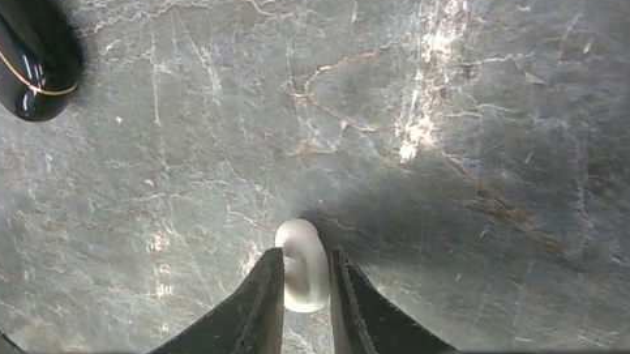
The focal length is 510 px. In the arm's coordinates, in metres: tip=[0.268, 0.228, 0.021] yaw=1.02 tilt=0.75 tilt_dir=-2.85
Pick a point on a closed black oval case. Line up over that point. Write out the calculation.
Closed black oval case: pixel (21, 43)
Going straight down, the gripper lands at: (313, 257)
Error right in the picture ≈ -0.113 m
Error up in the picture ≈ 0.056 m
Picture right, in the arm's axes = (cos(yaw), sin(yaw)) = (cos(1.02), sin(1.02)) = (0.523, 0.852)
Picture up, in the arm's axes = (-sin(yaw), cos(yaw)) = (-0.852, 0.523)
Move = error right × picture right + error up × picture up = -0.113 × (0.523, 0.852) + 0.056 × (-0.852, 0.523) = (-0.107, -0.067) m
Goal = tip + move = (0.268, 0.228) + (-0.107, -0.067) = (0.161, 0.161) m
Distance to move = √((-0.107)² + (-0.067)²) = 0.126 m
Already lined up (within 0.02 m)? 0.126 ≥ 0.02, so no
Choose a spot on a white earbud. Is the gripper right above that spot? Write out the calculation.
White earbud: pixel (301, 267)
Going straight down, the gripper lands at: (313, 257)
Error right in the picture ≈ -0.003 m
Error up in the picture ≈ -0.003 m
Picture right, in the arm's axes = (cos(yaw), sin(yaw)) = (cos(1.02), sin(1.02)) = (0.523, 0.852)
Picture up, in the arm's axes = (-sin(yaw), cos(yaw)) = (-0.852, 0.523)
Move = error right × picture right + error up × picture up = -0.003 × (0.523, 0.852) + (-0.003) × (-0.852, 0.523) = (0.001, -0.004) m
Goal = tip + move = (0.268, 0.228) + (0.001, -0.004) = (0.269, 0.224) m
Distance to move = √(0.001² + (-0.004)²) = 0.004 m
Lined up (within 0.02 m)? 0.004 < 0.02, so yes
